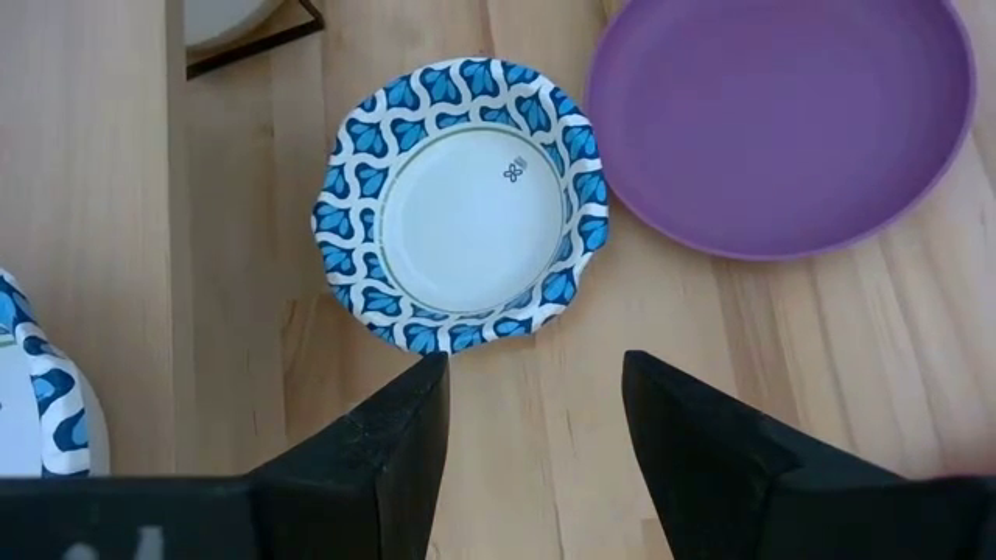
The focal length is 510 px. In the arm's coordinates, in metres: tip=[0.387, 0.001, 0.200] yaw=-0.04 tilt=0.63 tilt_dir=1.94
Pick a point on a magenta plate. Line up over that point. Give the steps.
Magenta plate: at (780, 108)
Where the gripper would land: (610, 384)
Gap right in the image ~ 0.108 m
Gap up in the image ~ 0.158 m
Image right, in the arm's axes = (cos(yaw), sin(yaw)) = (cos(-0.04), sin(-0.04)) = (0.999, -0.040)
Image up, in the arm's axes = (-sin(yaw), cos(yaw)) = (0.040, 0.999)
Move = gap right * image right + gap up * image up = 0.108 * (0.999, -0.040) + 0.158 * (0.040, 0.999) = (0.114, 0.154) m
Target = tip + move = (0.387, 0.001) + (0.114, 0.154) = (0.501, 0.155) m
Distance to move = sqrt(0.114**2 + 0.154**2) = 0.192 m
Lined up before moving (within 0.02 m)? 0.192 >= 0.02, so no
